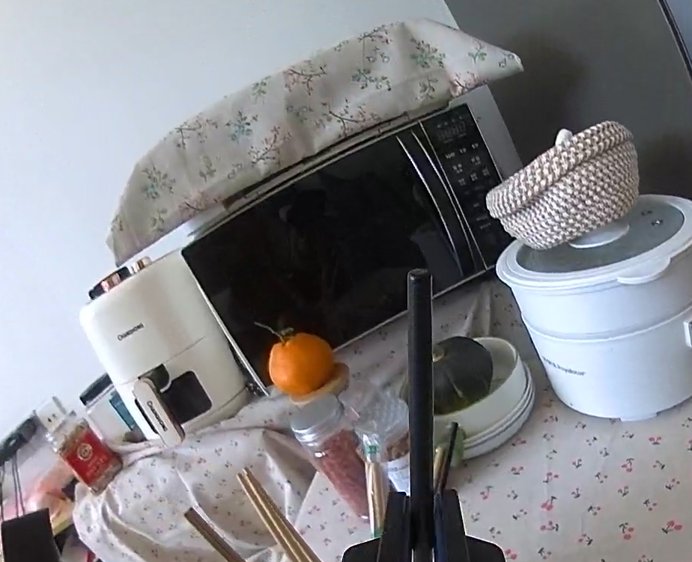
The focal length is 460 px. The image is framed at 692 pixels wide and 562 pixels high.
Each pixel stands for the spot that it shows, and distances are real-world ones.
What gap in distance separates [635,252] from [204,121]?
52.9cm

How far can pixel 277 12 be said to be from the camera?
86.8 centimetres

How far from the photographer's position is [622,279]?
328 millimetres

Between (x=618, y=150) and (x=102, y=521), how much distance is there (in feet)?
3.10

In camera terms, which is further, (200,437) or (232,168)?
(200,437)

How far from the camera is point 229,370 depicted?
749mm

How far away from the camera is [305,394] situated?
21.71 inches

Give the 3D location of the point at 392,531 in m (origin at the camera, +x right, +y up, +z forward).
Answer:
(0.009, -0.054, 0.090)

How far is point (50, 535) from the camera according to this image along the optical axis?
0.15 m

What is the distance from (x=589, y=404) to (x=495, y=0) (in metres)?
0.69

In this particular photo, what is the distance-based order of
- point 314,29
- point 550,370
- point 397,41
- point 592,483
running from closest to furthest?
point 592,483 → point 550,370 → point 397,41 → point 314,29

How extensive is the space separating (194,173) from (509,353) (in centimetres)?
45.5

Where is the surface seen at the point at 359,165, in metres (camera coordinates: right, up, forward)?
(0.015, 0.157, 0.614)

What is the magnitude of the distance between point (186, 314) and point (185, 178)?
0.791ft

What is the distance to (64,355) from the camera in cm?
95.2

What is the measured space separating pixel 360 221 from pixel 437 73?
0.757 feet

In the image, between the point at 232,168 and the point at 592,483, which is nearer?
the point at 592,483

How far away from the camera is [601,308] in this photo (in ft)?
1.17

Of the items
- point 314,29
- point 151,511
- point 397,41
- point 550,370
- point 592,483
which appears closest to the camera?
point 592,483

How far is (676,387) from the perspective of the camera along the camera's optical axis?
358mm

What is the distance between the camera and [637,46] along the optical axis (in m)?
0.44

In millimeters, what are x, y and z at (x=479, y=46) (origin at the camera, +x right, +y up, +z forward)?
(157, 321, 540)

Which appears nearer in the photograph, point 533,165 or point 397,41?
point 533,165
